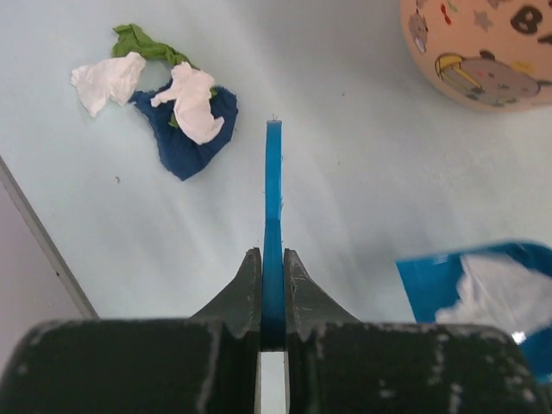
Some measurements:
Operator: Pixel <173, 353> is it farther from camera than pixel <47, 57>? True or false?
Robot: false
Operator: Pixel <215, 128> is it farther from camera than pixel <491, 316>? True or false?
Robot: true
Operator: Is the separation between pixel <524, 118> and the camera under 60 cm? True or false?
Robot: true
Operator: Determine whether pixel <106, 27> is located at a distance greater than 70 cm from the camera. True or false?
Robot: false
